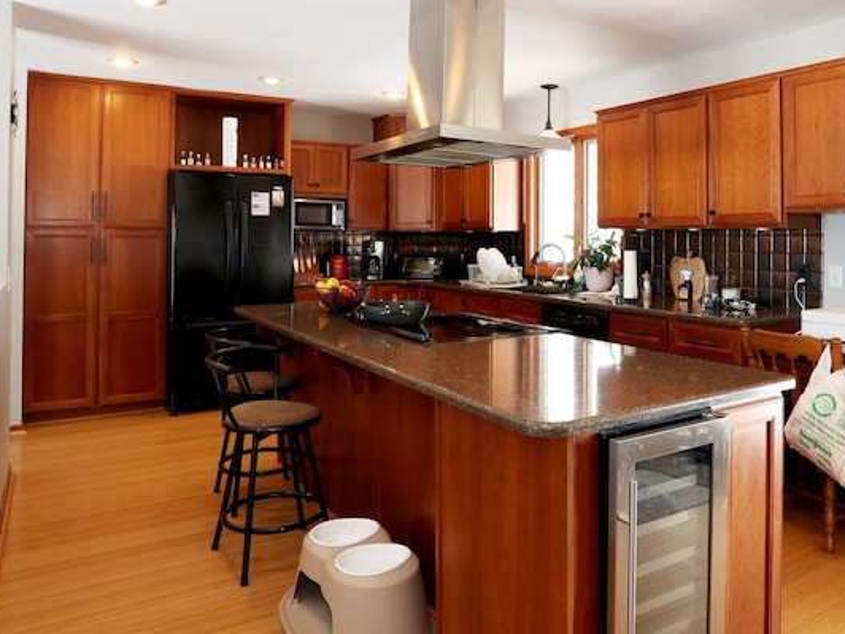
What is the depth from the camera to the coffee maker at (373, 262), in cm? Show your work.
Edges: (374, 238), (371, 280)
Actual size across the view ≈ 38.8 cm
Size in pixels = sqrt((374 - 371)^2 + (280 - 238)^2) = 42 px
Focal length ≈ 700 px
Depth = focal length * actual size / size in pixels = 700 * 38.8 / 42 = 646.7 cm
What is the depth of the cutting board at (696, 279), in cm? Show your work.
Edges: (693, 255), (693, 303)
Actual size across the view ≈ 30.3 cm
Size in pixels = 303 - 255 = 48 px
Depth = focal length * actual size / size in pixels = 700 * 30.3 / 48 = 441.9 cm
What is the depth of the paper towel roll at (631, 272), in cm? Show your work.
Edges: (629, 249), (630, 300)
Actual size across the view ≈ 32.3 cm
Size in pixels = sqrt((630 - 629)^2 + (300 - 249)^2) = 51 px
Depth = focal length * actual size / size in pixels = 700 * 32.3 / 51 = 443.3 cm
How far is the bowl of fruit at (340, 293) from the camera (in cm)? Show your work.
Edges: (315, 292), (366, 292)
Actual size across the view ≈ 25.5 cm
Size in pixels = 366 - 315 = 51 px
Depth = focal length * actual size / size in pixels = 700 * 25.5 / 51 = 350.0 cm
